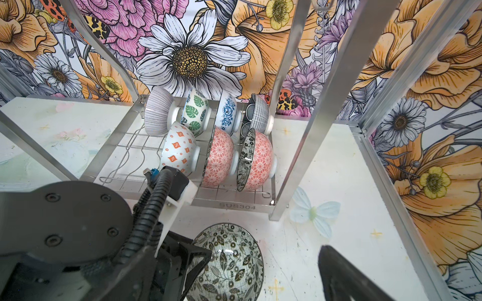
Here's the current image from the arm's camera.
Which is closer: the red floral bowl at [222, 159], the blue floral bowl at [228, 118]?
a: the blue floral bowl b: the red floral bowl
b
